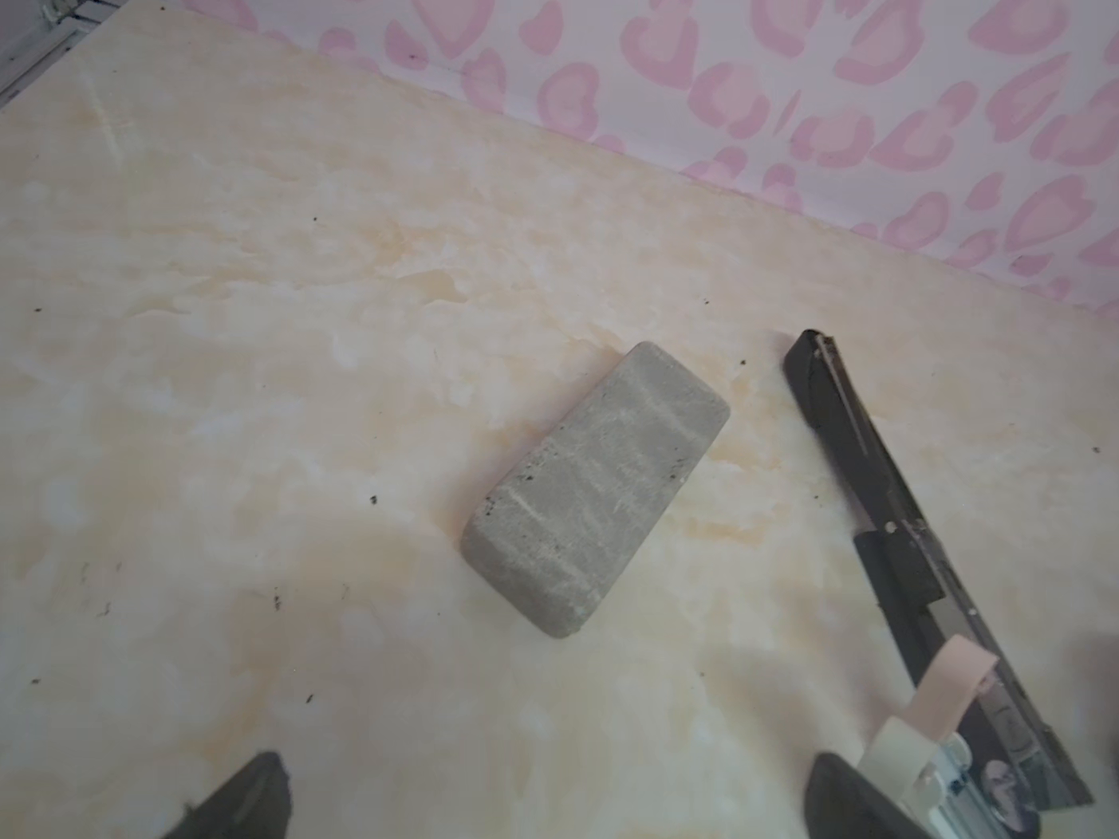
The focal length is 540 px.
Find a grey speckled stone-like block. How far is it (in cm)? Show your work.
Position in the image: (558, 529)
Edge pixels: (542, 441), (651, 528)
Span in the image = √((651 − 542)² + (528 − 441)²) = 139 px
Physical span ≈ 6.3 cm
Depth = focal length × physical span / span in the image = 540 × 6.3 / 139 = 24.5 cm
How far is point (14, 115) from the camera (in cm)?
31.5
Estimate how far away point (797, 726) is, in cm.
25.6
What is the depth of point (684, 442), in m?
0.28
